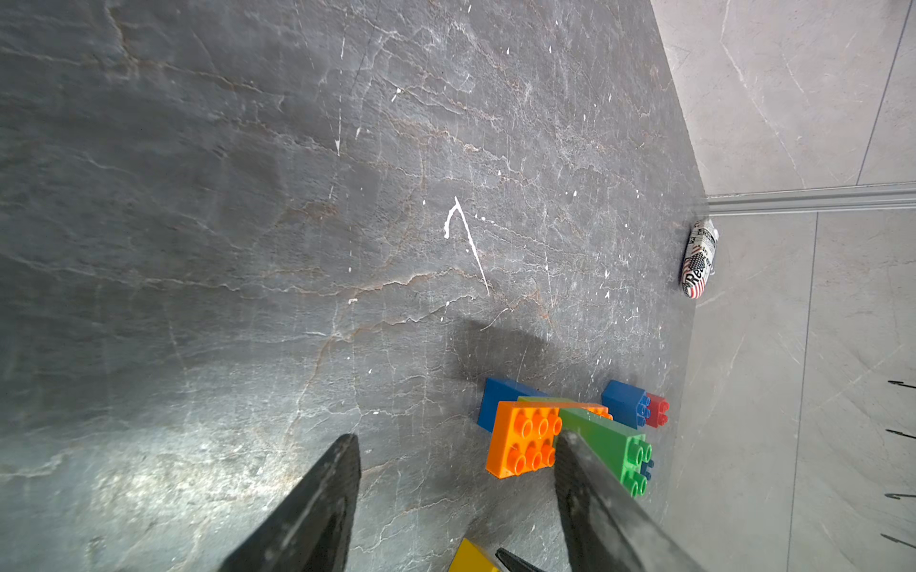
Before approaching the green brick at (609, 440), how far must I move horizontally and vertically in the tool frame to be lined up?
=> Right by 8.1 centimeters and down by 6.1 centimeters
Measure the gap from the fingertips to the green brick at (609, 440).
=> Roughly 11.3 centimeters
